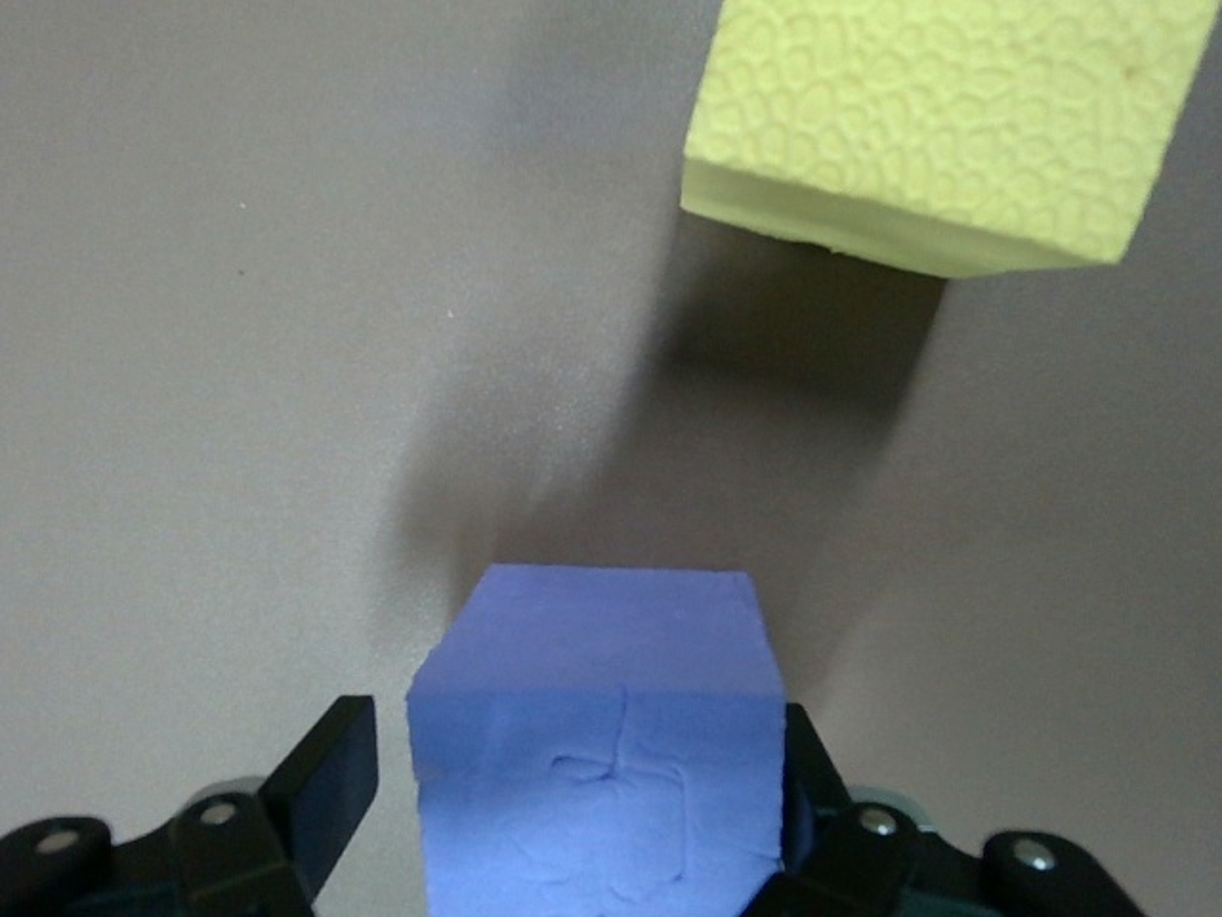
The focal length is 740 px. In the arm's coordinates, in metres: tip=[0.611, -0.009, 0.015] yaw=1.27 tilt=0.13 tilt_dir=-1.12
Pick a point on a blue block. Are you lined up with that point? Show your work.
Blue block: pixel (596, 711)
Spot straight below the gripper: (570, 746)
Gap right in the picture ≈ 0.012 m
Gap up in the picture ≈ 0.029 m
Picture right, in the arm's axes = (cos(yaw), sin(yaw)) = (cos(1.27), sin(1.27)) = (0.296, 0.955)
Picture up, in the arm's axes = (-sin(yaw), cos(yaw)) = (-0.955, 0.296)
Move = gap right × picture right + gap up × picture up = 0.012 × (0.296, 0.955) + 0.029 × (-0.955, 0.296) = (-0.024, 0.020) m
New position = tip + move = (0.611, -0.009) + (-0.024, 0.020) = (0.587, 0.011) m
Length of the move = √((-0.024)² + 0.020²) = 0.031 m
Lined up (within 0.02 m)? 0.031 ≥ 0.02, so no
